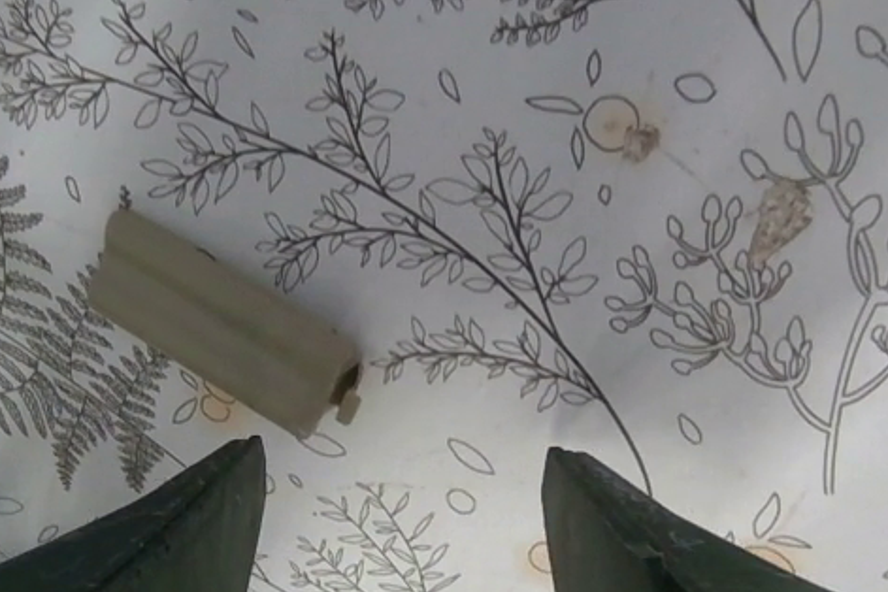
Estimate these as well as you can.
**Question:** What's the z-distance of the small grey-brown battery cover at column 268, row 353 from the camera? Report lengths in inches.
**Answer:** about 6.4 inches

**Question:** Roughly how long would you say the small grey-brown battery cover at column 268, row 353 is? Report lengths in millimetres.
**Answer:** about 60 millimetres

